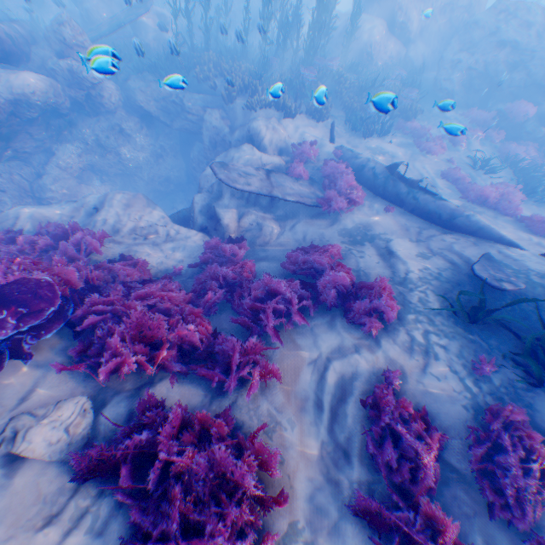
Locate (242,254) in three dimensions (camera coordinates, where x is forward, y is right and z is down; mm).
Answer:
(7922, -879, -532)

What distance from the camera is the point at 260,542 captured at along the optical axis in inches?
120

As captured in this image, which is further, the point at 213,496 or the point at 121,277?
the point at 121,277

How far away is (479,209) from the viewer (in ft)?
34.1

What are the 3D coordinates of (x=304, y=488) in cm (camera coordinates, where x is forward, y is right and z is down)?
(347, 41, 275)

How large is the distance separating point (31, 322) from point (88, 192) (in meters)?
11.7

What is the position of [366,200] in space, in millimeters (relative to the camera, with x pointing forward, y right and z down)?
(10109, 3491, -2670)

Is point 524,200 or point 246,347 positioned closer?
point 246,347

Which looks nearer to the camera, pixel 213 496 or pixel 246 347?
pixel 213 496

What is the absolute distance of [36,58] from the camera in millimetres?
11883

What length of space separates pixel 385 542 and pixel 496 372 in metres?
3.21

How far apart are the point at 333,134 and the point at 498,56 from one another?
13.2 m

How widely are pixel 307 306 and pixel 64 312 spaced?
4.40 meters

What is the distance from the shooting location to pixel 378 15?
1847cm

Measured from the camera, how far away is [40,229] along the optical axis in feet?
24.5

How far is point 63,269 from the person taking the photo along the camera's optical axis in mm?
4879

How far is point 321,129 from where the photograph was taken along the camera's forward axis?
45.1ft

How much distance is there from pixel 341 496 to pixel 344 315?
9.49ft

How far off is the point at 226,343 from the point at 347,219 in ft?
20.3

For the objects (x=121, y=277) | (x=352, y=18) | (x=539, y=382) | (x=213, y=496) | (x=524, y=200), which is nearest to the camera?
(x=213, y=496)

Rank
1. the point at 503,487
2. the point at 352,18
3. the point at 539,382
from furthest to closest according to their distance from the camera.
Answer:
the point at 352,18 > the point at 539,382 > the point at 503,487

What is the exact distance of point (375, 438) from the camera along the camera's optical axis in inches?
148

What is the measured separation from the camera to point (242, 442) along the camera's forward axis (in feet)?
11.8
